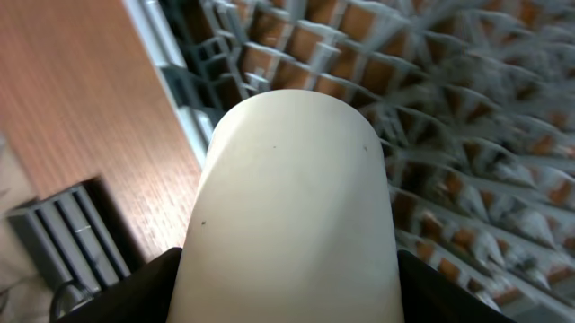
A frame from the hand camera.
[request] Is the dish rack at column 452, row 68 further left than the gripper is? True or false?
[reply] false
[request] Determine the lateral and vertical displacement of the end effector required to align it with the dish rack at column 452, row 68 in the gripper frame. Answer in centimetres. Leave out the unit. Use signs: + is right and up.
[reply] [16, 3]
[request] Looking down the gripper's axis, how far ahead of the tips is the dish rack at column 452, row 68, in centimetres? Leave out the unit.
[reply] 22
